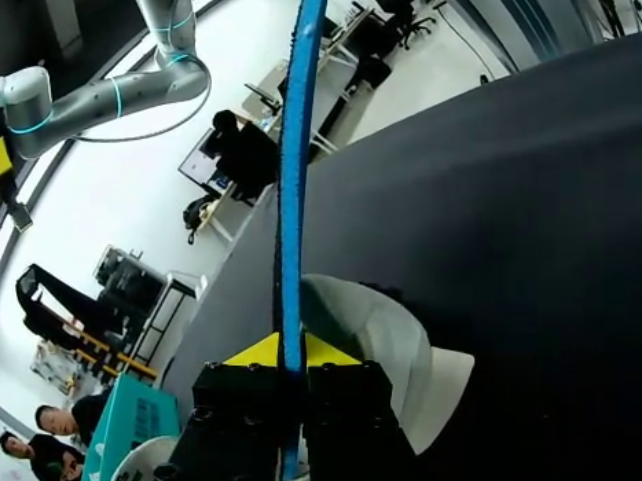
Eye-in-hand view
The surface at (128, 46) is farther from the camera than the surface at (149, 15) by 1.65 m.
From the look of it, the surface at (134, 303) is 2.16 m from the camera.
The surface at (418, 129) and the surface at (310, 379) are 0.38 m apart.
The estimated distance from the surface at (125, 124) to the surface at (134, 303) is 1.87 m.
